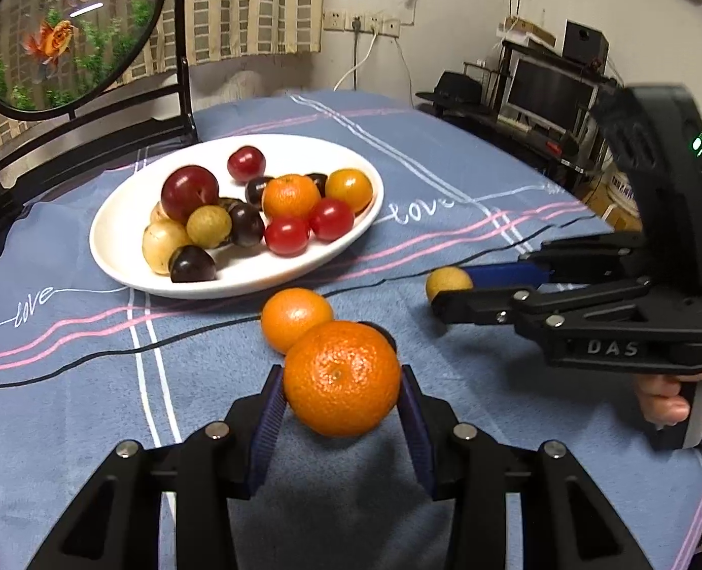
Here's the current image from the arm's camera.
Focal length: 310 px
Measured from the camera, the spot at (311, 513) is 11cm away.
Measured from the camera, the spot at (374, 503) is 11cm away.
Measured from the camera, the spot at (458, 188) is 31cm away.
